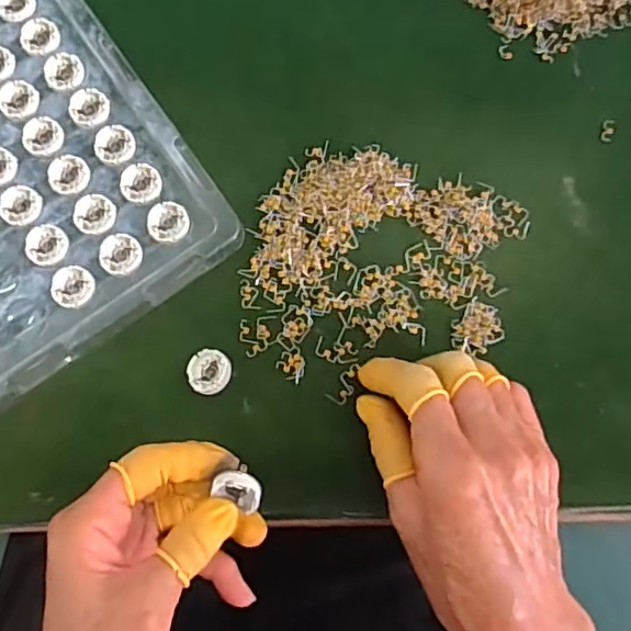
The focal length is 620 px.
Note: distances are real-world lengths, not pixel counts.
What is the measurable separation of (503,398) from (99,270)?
21.2 cm

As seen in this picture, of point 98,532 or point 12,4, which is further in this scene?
point 12,4

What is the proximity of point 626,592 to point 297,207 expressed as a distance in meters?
1.12

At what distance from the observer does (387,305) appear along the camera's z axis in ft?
1.14

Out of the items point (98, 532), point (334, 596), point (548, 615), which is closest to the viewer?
point (98, 532)

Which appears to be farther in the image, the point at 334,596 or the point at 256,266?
the point at 334,596

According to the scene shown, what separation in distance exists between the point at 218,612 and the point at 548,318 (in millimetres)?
306

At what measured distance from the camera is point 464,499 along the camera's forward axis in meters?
0.27

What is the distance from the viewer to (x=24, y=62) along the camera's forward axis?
328 mm

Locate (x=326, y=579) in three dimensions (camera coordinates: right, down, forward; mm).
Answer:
(4, 186, 476)

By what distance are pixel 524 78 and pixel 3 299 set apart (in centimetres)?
32.7

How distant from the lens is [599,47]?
0.38 m

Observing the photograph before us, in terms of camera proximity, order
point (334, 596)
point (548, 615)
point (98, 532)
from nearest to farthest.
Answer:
1. point (98, 532)
2. point (548, 615)
3. point (334, 596)

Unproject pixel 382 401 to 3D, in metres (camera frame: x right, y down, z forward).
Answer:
(0.031, 0.040, 0.321)

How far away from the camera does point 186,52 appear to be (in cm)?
35.1

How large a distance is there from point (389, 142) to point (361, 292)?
0.09m

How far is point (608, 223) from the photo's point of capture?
36.7cm

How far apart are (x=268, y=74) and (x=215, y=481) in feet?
0.76

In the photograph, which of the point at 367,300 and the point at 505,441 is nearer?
the point at 505,441

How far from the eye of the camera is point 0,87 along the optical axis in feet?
1.06

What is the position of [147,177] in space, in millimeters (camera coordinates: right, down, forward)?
(-94, -78, 328)

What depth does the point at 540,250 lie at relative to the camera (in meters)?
0.36

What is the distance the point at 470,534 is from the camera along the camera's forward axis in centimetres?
27.7
